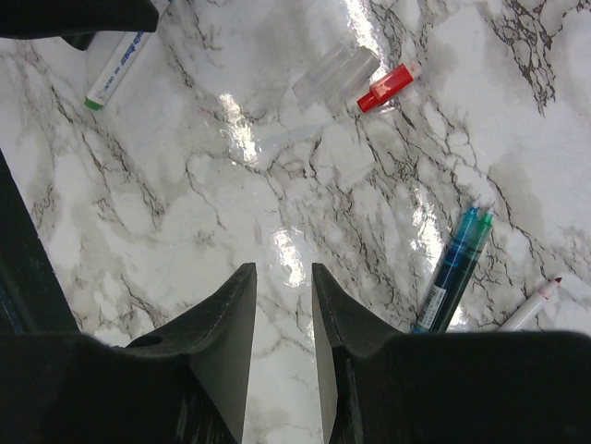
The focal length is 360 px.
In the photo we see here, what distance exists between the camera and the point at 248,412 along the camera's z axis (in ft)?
0.956

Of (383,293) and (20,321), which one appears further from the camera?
(20,321)

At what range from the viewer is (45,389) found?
32mm

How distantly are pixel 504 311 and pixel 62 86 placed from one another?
0.351 m

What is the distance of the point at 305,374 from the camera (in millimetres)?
275

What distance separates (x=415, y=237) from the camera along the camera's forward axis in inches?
9.44

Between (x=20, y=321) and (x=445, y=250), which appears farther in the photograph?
(x=20, y=321)

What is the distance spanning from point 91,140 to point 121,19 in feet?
0.376

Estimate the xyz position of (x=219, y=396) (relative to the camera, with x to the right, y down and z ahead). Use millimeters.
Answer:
(-17, 38, 79)

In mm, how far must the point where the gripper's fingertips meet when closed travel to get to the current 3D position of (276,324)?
134

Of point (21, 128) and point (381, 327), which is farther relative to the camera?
point (21, 128)

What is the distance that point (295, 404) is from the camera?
28.2 centimetres

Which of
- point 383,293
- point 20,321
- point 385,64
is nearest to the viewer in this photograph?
point 385,64

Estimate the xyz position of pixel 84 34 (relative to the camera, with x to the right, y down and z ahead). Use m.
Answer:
(-0.146, -0.129, 0.245)

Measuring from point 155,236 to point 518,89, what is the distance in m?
0.262

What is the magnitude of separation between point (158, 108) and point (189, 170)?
48mm

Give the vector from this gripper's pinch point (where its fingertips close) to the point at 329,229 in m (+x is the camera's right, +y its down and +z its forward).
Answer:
(0.027, -0.016, 0.100)

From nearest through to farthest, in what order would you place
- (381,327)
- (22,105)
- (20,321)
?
(381,327) < (22,105) < (20,321)

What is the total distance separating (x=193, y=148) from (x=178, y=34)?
0.247ft

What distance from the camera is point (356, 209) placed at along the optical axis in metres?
0.243

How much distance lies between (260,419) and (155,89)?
10.39 inches

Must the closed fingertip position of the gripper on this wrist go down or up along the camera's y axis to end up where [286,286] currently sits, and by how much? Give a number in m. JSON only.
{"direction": "down", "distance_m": 0.025}

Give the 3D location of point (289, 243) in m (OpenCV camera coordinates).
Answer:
(-0.006, 0.014, 0.257)

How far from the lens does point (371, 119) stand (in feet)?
0.755

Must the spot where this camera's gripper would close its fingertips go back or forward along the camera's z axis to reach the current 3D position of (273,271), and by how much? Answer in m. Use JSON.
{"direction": "forward", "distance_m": 0.114}

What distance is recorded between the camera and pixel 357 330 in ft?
0.263

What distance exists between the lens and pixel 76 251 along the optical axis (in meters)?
0.291
